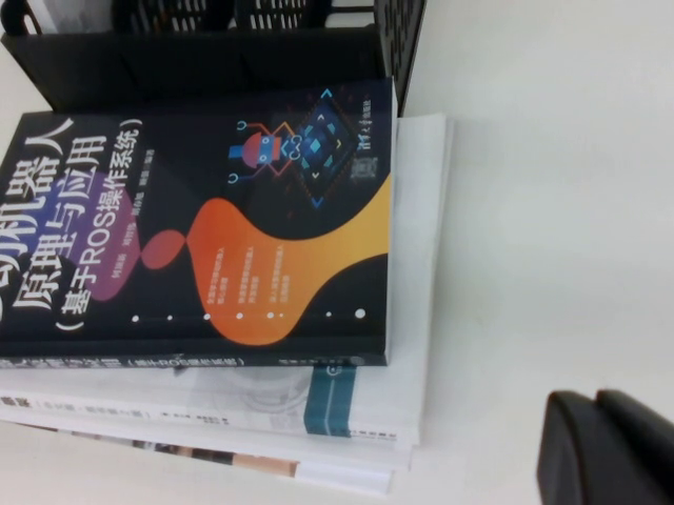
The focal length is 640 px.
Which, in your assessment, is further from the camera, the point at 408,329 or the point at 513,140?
the point at 513,140

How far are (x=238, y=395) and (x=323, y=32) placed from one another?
7.93 inches

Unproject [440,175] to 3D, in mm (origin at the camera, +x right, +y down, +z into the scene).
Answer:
(61, -53, 363)

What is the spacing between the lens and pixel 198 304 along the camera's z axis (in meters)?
0.319

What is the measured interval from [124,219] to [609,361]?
26.9 centimetres

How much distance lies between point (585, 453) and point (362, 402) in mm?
207

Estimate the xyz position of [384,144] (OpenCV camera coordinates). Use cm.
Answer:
(2.9, -6.8, 35.1)

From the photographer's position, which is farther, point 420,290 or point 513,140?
point 513,140

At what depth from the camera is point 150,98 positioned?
1.402 ft

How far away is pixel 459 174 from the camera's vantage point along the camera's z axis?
0.399 metres

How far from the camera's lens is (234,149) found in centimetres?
37.0

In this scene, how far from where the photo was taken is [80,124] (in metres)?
0.410

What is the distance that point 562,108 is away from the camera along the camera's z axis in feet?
1.342

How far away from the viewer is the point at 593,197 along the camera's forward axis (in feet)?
1.227

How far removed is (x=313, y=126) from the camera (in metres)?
0.367

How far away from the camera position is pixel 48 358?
1.057 feet

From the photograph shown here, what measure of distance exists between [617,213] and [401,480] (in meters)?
0.193

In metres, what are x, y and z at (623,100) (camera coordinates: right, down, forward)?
(0.182, -0.105, 0.404)

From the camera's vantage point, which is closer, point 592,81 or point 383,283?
point 383,283

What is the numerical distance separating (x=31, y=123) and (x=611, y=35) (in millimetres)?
389

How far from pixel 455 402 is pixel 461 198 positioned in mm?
128
